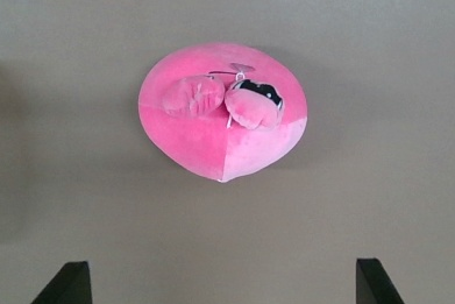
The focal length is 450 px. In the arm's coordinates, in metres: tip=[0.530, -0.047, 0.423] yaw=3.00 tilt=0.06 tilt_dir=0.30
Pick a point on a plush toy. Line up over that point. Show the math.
Plush toy: pixel (221, 107)
Spot straight below the gripper: (253, 131)
Gap right in the picture: about -0.030 m
Gap up in the picture: about 0.020 m
Picture right, in the arm's axes = (cos(yaw), sin(yaw)) = (cos(3.00), sin(3.00)) = (-0.990, 0.141)
Picture up, in the arm's axes = (-sin(yaw), cos(yaw)) = (-0.141, -0.990)
Move = gap right * picture right + gap up * picture up = -0.030 * (-0.990, 0.141) + 0.020 * (-0.141, -0.990) = (0.027, -0.024) m
Target = tip + move = (0.530, -0.047) + (0.027, -0.024) = (0.557, -0.071) m
Length of the move = sqrt(0.027^2 + (-0.024)^2) = 0.036 m
Lined up to begin with (within 0.02 m)? 0.036 >= 0.02, so no
